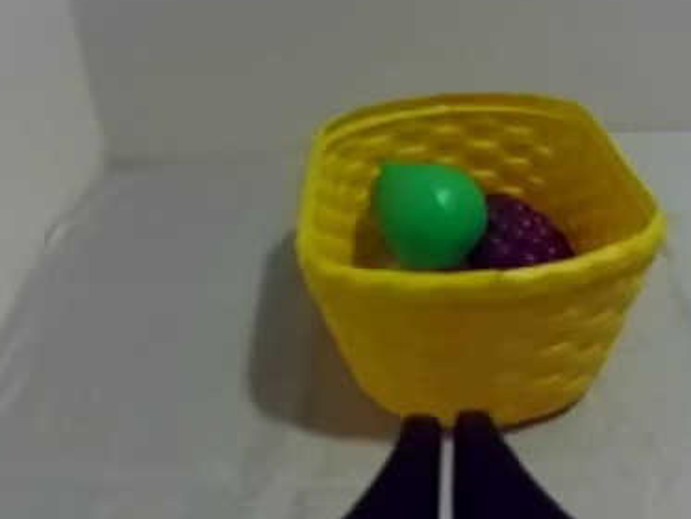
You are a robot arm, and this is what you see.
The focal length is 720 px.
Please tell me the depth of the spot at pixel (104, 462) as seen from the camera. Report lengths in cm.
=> Its depth is about 39.7 centimeters.
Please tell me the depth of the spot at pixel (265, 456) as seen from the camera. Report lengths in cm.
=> Its depth is about 38.3 centimeters.
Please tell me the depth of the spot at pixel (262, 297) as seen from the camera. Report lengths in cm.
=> Its depth is about 51.3 centimeters.
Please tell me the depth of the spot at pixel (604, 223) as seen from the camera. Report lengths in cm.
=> Its depth is about 40.4 centimeters.
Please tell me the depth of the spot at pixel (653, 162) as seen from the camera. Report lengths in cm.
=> Its depth is about 60.2 centimeters.
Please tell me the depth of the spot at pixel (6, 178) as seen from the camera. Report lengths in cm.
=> Its depth is about 56.1 centimeters.
